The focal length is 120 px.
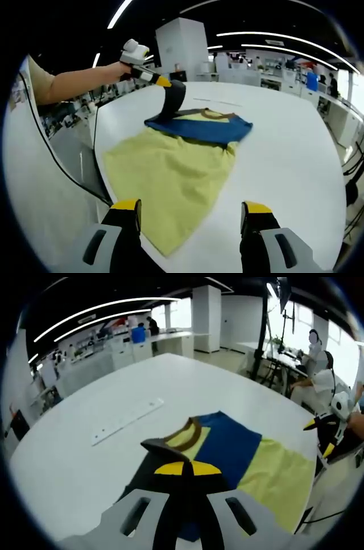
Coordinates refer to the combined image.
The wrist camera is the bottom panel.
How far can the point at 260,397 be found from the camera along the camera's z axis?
1.466 feet

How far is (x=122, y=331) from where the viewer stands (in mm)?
4369

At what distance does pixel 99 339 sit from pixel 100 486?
20.947 ft

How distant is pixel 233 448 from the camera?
0.873 ft

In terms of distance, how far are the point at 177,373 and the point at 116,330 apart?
20.005ft

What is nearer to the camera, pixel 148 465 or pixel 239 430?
pixel 148 465

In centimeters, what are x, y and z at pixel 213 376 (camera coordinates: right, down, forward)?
(13.6, -17.5, 58.8)

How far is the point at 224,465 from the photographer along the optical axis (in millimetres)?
237

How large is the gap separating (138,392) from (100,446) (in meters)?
0.28

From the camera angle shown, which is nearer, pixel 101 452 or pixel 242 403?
pixel 101 452

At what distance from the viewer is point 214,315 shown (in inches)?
116.79

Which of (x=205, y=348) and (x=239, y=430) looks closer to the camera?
(x=239, y=430)

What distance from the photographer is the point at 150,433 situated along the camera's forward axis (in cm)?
32.6

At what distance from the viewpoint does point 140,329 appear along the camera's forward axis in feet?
6.16

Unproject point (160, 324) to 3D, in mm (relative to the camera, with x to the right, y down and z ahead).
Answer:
(-1303, -4338, 4805)

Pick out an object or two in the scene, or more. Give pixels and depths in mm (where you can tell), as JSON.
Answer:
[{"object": "round white counter", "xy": [85, 464]}, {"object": "long white strip", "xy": [126, 420], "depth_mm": 366}]

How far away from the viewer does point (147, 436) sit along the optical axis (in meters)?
0.32

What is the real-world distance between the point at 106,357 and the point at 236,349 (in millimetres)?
4503
